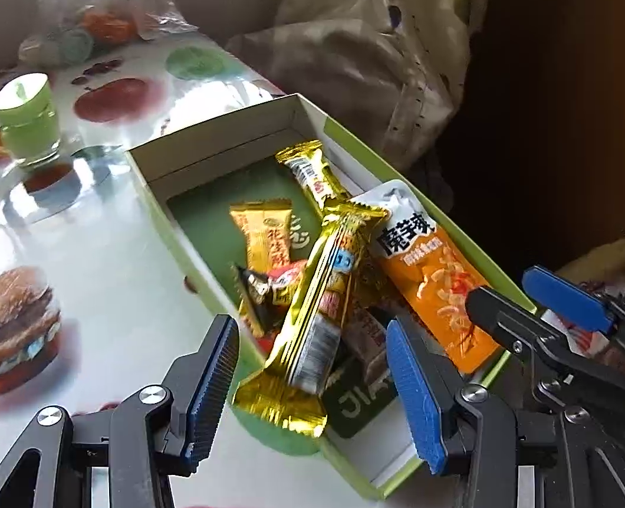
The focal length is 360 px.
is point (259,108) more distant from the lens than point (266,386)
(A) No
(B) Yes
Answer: (B)
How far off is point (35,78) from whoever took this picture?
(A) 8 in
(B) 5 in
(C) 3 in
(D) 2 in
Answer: (A)
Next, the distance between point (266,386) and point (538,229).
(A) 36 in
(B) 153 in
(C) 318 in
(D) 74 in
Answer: (A)
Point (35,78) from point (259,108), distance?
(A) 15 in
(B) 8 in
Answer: (B)
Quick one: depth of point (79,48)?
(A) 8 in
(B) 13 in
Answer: (B)
